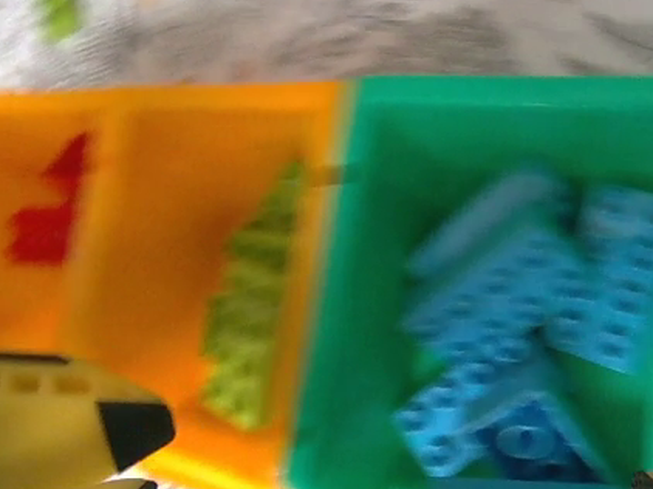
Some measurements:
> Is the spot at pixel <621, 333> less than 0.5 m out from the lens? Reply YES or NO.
YES
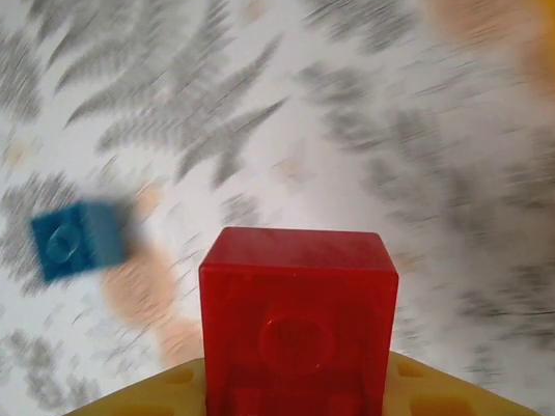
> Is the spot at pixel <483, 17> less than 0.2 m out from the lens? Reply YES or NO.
YES
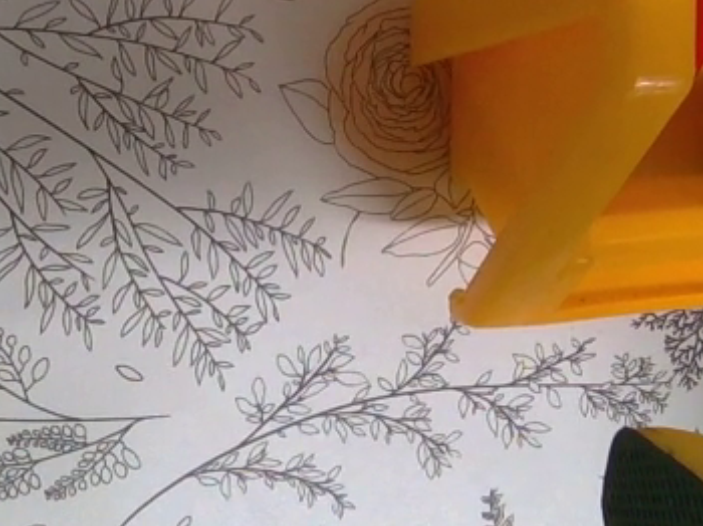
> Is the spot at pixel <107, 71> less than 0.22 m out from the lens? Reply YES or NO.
YES
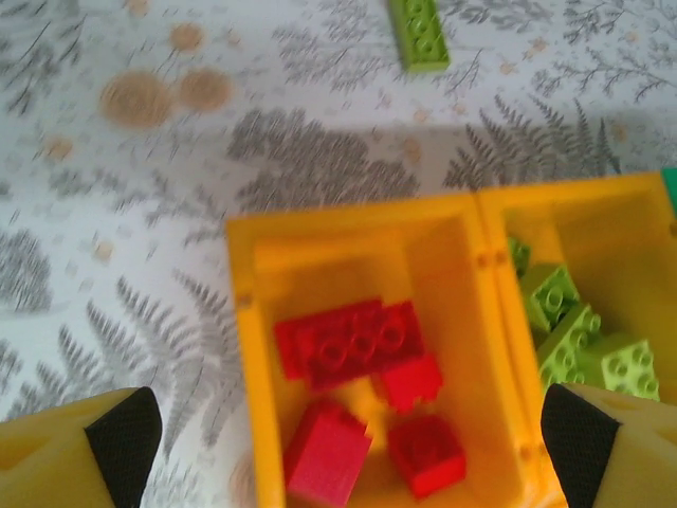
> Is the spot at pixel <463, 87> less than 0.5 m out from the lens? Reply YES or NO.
YES
